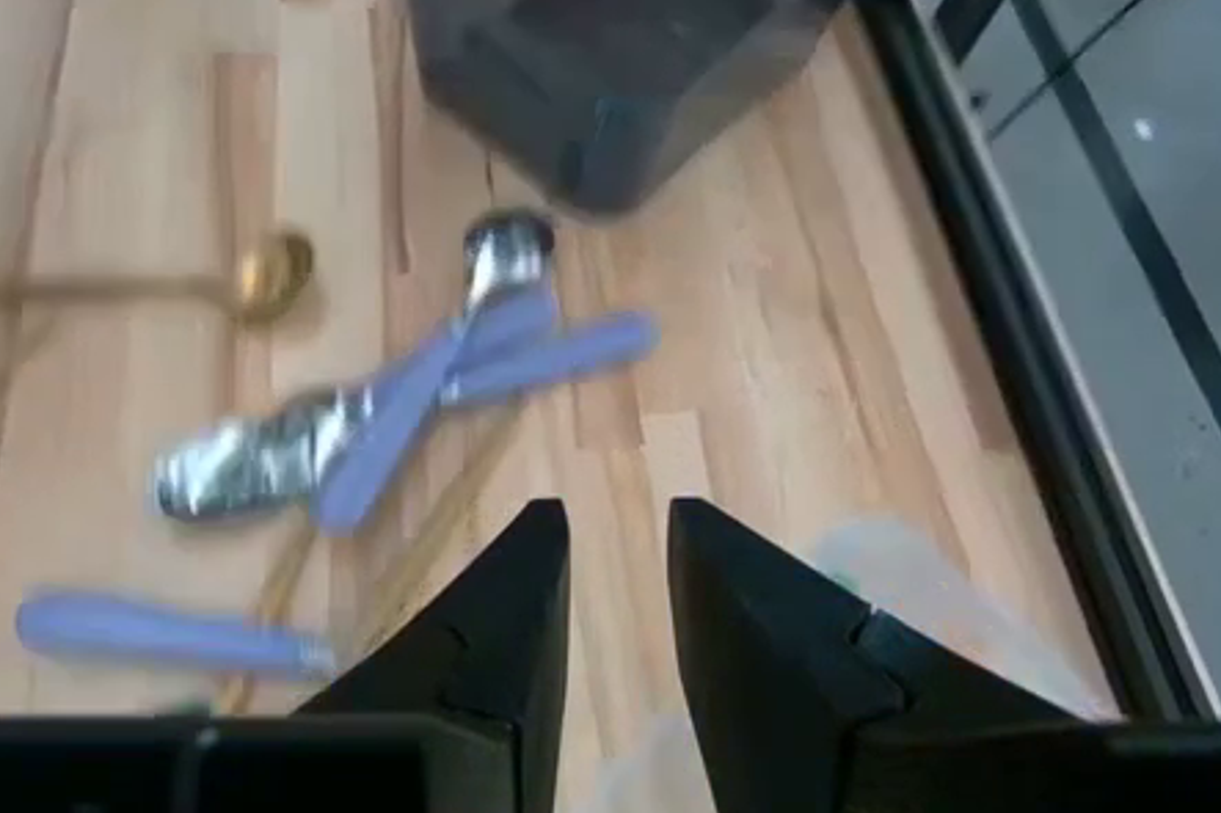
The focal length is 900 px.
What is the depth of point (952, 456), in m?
0.36
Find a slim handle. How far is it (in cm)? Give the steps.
Position in the image: (75, 621)
Opposite edges: (17, 618), (330, 647)
Apparent size = sqrt((330 - 17)**2 + (647 - 618)**2) = 314 px
True size ~ 9.4 cm
Distance from the camera = focal length * true size / apparent size = 900 * 9.4 / 314 = 26.9 cm
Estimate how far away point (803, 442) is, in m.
0.35
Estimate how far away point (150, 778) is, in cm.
3.5
